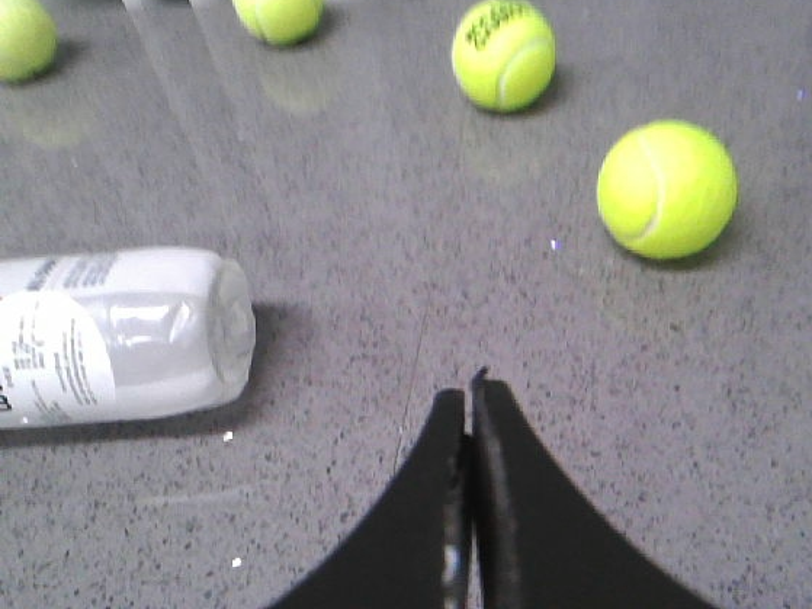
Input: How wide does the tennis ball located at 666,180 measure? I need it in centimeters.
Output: around 6.5 centimeters
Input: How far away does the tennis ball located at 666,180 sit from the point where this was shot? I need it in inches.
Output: around 13.1 inches
